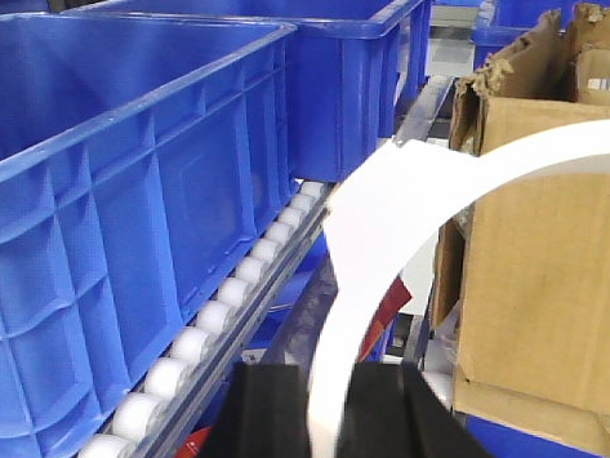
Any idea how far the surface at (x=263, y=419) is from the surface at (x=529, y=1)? 31.0 inches
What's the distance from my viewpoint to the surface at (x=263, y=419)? 3.6 inches
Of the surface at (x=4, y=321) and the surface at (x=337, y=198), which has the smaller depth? The surface at (x=337, y=198)
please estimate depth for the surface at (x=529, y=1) 30.2 inches
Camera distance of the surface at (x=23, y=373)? 11.8 inches
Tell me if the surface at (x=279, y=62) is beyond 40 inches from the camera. No
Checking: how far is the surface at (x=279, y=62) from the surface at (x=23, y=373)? 13.1 inches
